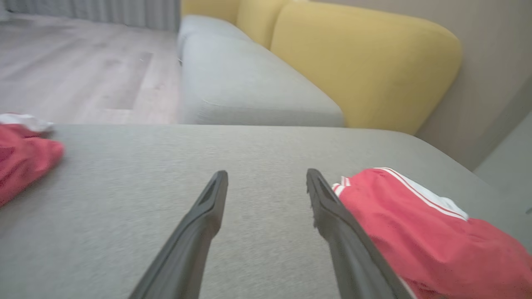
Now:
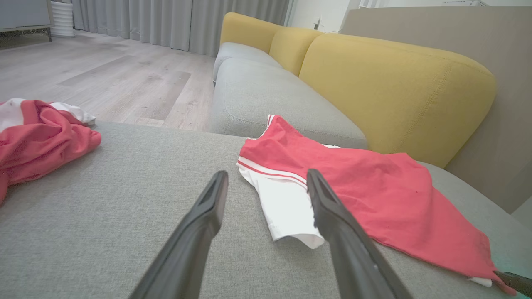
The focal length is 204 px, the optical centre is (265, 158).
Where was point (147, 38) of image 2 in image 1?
[97, 16]
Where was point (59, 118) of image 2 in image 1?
[10, 136]
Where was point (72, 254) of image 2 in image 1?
[58, 285]
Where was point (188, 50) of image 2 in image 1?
[145, 25]
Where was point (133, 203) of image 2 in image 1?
[113, 219]
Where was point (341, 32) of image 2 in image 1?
[310, 0]
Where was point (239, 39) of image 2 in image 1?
[202, 10]
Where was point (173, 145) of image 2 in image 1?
[146, 145]
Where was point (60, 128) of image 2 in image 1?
[12, 148]
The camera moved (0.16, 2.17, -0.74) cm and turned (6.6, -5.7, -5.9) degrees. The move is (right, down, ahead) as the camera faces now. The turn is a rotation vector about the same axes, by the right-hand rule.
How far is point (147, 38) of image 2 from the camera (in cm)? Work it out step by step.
Same point in image 1: (97, 16)
Lens distortion: too large to triangulate
Depth ≈ 305.0 cm
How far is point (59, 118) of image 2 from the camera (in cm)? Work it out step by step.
Same point in image 1: (10, 136)
Lens distortion: too large to triangulate
Depth ≈ 22.6 cm
